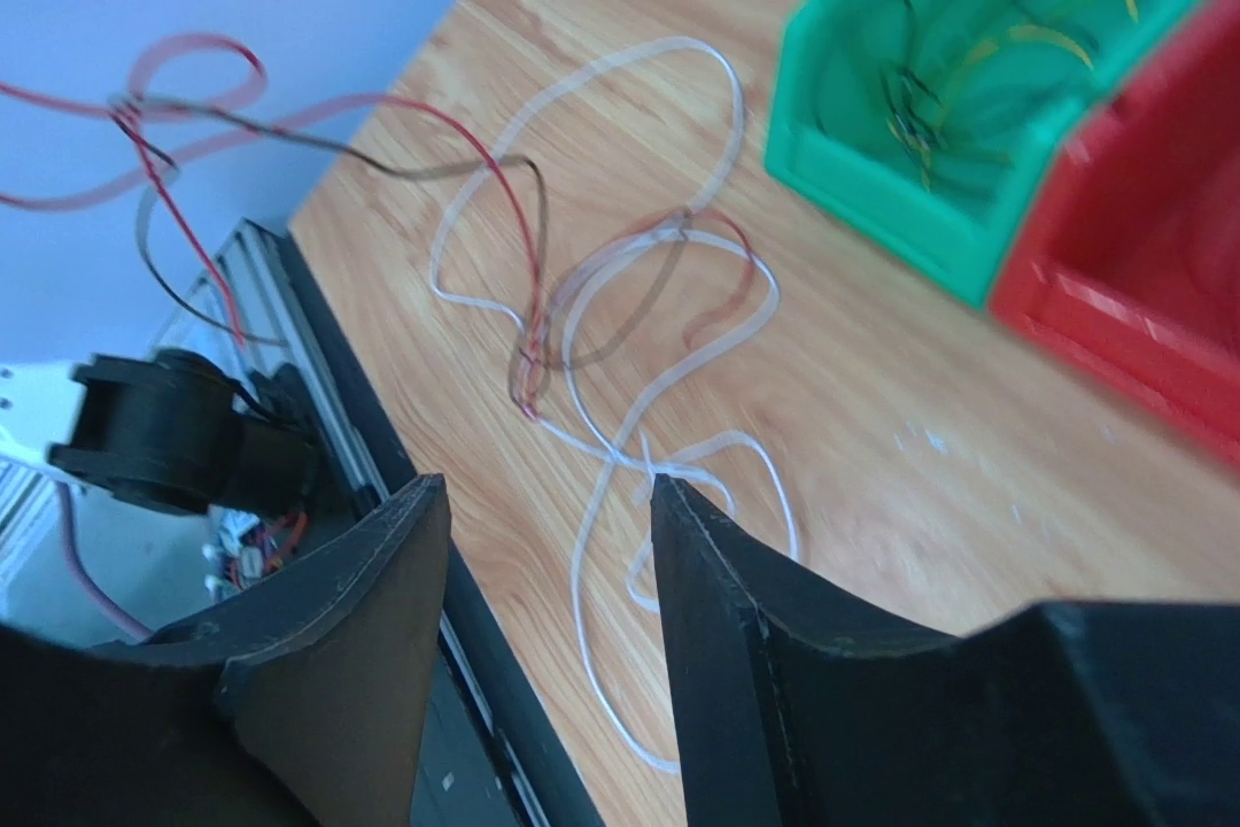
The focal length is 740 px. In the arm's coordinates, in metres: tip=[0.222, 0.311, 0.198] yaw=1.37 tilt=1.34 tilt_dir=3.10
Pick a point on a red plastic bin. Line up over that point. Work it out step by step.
Red plastic bin: pixel (1194, 242)
Going straight down, the gripper lands at: (826, 609)
Offset right in the image ≈ 0.145 m
Offset up in the image ≈ 0.111 m
Image right, in the arm's axes = (cos(yaw), sin(yaw)) = (cos(1.37), sin(1.37)) = (0.199, 0.980)
Image up, in the arm's axes = (-sin(yaw), cos(yaw)) = (-0.980, 0.199)
Move = offset right * image right + offset up * image up = 0.145 * (0.199, 0.980) + 0.111 * (-0.980, 0.199) = (-0.080, 0.164) m
Target = tip + move = (0.222, 0.311) + (-0.080, 0.164) = (0.142, 0.475) m
Distance to move = sqrt((-0.080)^2 + 0.164^2) = 0.182 m
Lined up to begin with (within 0.02 m)? 0.182 >= 0.02, so no
